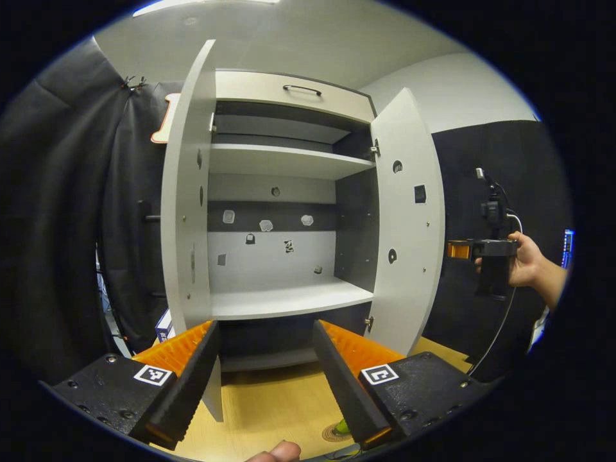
Q1. 20 centimeters — is the surface at (x=326, y=296) closer than that to the camera?
(A) No
(B) Yes
A1. A

Q2. How far into the scene is the surface at (x=172, y=260), counting from the camera?
(A) 32.5 centimeters
(B) 3.6 centimeters
(C) 7.6 centimeters
(D) 15.7 centimeters
A2. D

Q3. How far away from the viewer does the surface at (x=345, y=159) sit?
(A) 30.1 centimeters
(B) 55.0 centimeters
A3. B

